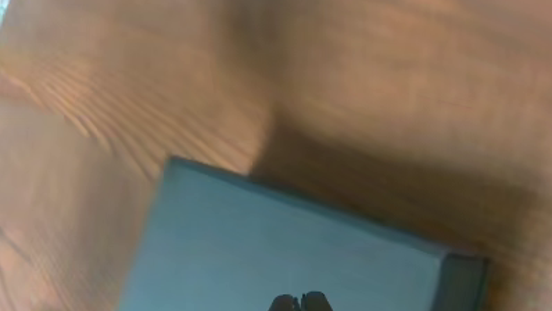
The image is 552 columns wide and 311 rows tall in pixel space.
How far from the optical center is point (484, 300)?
9.62 inches

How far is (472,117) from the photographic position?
0.887 ft

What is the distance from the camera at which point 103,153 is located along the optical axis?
20.66 inches

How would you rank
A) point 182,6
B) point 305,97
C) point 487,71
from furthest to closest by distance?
point 182,6
point 305,97
point 487,71

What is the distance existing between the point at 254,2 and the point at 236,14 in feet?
0.074

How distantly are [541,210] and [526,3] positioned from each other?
0.124 m

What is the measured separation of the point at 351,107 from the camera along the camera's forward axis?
12.84 inches

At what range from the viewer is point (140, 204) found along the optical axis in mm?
461

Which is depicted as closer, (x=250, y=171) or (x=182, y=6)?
(x=250, y=171)

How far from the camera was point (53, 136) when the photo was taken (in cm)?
61.4

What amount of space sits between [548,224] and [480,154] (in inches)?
2.09

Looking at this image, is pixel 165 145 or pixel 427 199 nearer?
pixel 427 199

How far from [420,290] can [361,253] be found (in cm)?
3.3

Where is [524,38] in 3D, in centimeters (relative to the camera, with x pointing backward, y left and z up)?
(-26.0, -14.7, 6.9)

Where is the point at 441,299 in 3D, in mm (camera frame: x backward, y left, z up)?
(-190, -71, -62)

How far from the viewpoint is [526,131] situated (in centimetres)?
24.9

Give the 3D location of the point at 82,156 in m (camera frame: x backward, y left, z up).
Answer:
(-0.555, 0.235, -0.001)

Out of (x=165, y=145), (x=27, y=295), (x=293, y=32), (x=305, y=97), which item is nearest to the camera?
(x=305, y=97)

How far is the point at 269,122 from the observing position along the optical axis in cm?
37.3

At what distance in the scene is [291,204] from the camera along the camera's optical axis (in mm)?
243

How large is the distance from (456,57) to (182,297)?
0.747 feet

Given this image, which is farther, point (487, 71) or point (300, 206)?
point (487, 71)

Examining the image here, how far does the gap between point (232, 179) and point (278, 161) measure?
0.091m
